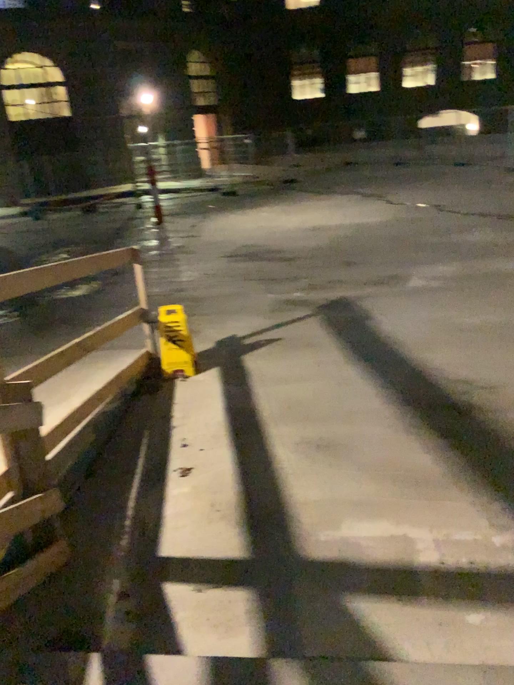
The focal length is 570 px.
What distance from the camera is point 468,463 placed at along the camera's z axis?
11.4 feet

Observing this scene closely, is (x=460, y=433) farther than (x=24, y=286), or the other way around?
(x=460, y=433)

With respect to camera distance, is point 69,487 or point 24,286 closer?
point 24,286

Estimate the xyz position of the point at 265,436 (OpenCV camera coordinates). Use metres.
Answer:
(0.07, 0.72, 4.03)

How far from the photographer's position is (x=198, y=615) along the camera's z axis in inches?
103

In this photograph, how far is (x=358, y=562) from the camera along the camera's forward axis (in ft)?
9.31

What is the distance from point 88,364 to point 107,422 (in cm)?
94

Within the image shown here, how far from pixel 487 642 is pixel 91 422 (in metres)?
2.75

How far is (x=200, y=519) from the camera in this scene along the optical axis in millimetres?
3273

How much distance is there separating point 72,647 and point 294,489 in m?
1.48

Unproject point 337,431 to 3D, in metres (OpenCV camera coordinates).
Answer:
(0.57, 0.67, 3.98)

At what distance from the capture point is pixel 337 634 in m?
2.41

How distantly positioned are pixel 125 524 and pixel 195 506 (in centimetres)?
41

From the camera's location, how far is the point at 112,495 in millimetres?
3535

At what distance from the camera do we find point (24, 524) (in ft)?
8.98

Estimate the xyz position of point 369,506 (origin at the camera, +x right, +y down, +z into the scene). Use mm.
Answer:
(642, 965, 3209)

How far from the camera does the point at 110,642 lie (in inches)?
96.8

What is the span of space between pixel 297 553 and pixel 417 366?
2308 millimetres

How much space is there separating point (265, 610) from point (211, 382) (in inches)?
96.9

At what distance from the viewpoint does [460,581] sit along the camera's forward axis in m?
2.65
